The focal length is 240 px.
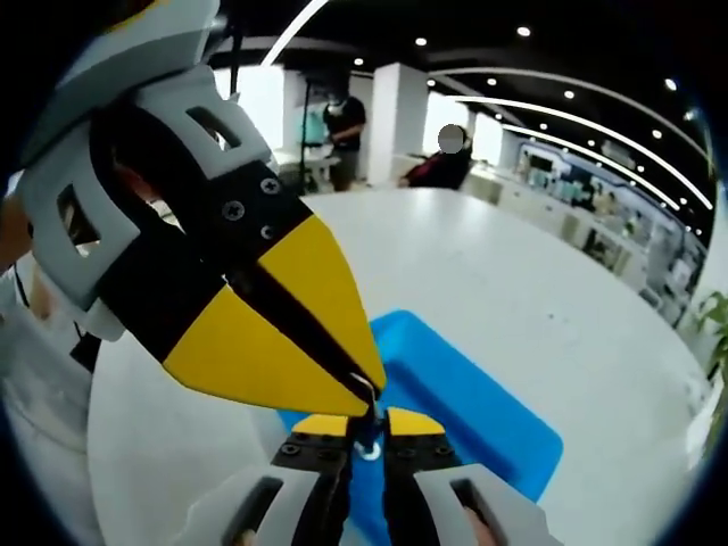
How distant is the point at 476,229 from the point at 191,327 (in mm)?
651

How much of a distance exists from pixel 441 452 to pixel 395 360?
0.156 metres

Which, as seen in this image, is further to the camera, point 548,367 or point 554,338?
point 554,338

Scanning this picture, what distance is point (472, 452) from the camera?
0.147 m

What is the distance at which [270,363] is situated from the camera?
0.159 feet

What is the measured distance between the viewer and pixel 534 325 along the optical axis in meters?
0.283

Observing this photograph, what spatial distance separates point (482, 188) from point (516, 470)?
2.947m

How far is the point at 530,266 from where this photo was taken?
1.425 ft

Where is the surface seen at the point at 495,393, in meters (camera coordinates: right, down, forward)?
(0.092, 0.075, 0.144)

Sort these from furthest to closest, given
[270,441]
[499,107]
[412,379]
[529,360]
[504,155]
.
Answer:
[504,155], [499,107], [529,360], [412,379], [270,441]

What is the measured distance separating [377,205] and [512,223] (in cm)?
47.0

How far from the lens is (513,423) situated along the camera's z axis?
0.424 feet

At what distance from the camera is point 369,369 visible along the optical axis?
0.065 metres

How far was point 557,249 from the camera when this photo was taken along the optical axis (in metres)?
0.561

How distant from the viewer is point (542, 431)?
0.357 feet

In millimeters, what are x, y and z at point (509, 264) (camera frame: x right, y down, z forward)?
(290, -51, 429)

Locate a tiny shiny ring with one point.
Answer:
[369, 455]

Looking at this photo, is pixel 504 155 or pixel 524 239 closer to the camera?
pixel 524 239
